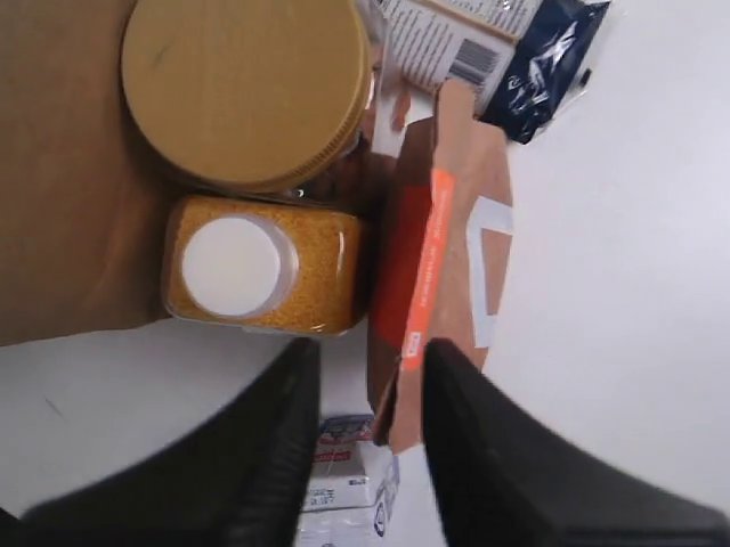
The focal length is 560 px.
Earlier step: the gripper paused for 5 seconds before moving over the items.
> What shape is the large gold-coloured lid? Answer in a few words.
Round, like a disc
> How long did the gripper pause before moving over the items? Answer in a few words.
5 seconds
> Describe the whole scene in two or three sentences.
Several packaged items lie on a pale surface, including a container with a gold lid, a jar of orange-brown contents with a white cap, and a brown packet with an orange stripe. A dark blue and white packet is at the top, and a small package in clear wrapping is at the bottom. A brown surface fills the upper left, and two blurry dark gripper fingers reach in from the bottom.
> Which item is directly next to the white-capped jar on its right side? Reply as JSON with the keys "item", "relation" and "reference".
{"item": "brown packet with an orange stripe", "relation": "next to, on the right", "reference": "white-capped jar"}
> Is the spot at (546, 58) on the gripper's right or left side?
right
